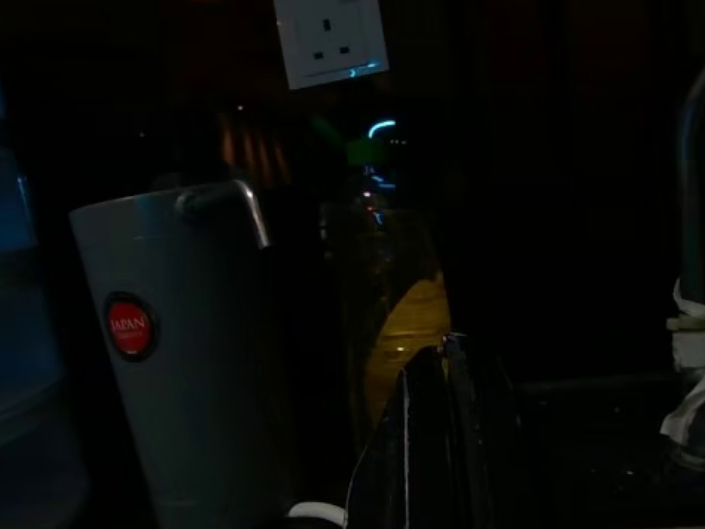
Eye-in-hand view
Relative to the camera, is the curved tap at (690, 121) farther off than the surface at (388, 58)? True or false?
False.
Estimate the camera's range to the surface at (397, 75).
About 462 mm.
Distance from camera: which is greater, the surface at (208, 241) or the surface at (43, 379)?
The surface at (43, 379).
